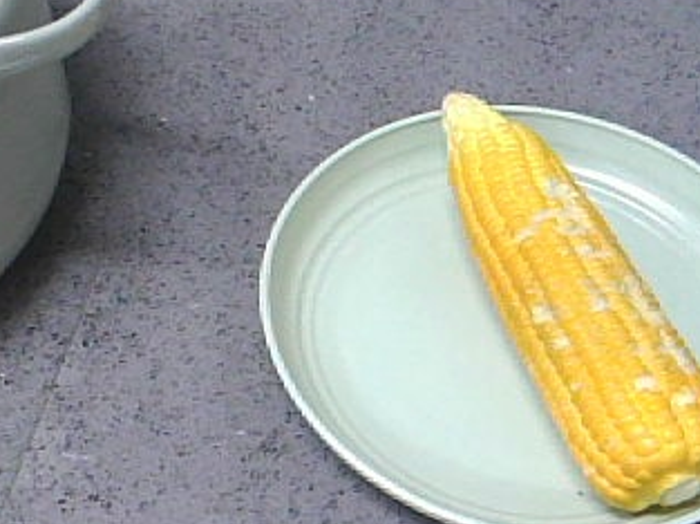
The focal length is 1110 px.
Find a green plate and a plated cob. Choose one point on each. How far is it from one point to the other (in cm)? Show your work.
Green plate: at (367, 345), depth: about 40.7 cm
Plated cob: at (584, 305), depth: about 36.4 cm
Difference in the image plane: about 6.8 cm
Depth difference = 40.7 - 36.4 = 4.3 cm
Distance = sqrt(difference in the image plane^2 + depth difference^2) = sqrt(6.8^2 + 4.3^2) = 8.0 cm
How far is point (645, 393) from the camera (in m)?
0.345
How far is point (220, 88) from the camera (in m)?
0.501
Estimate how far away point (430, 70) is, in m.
0.509
